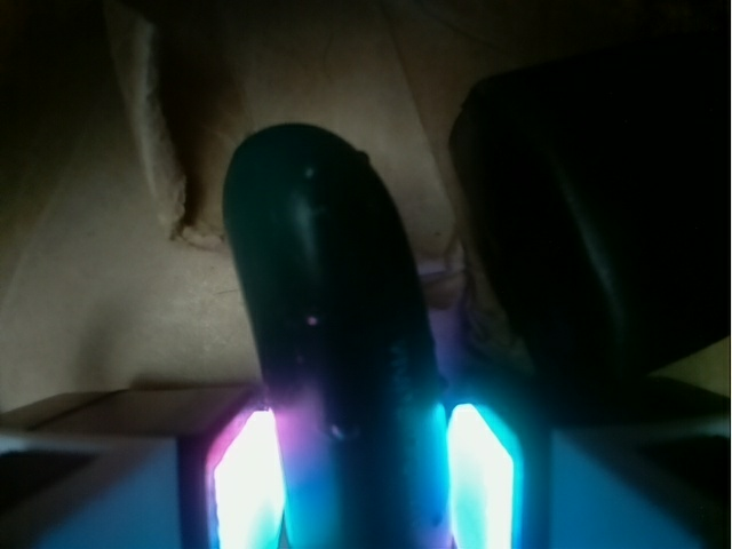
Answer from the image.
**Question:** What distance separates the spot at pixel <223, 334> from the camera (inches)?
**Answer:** ~2.6 inches

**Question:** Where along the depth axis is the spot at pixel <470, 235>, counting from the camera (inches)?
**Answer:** ~2.6 inches

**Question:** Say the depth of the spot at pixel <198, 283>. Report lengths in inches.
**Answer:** ~2.6 inches

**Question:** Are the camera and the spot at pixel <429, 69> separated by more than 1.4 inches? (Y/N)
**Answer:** Y

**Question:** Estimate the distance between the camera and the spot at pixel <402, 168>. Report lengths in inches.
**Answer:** ~2.6 inches

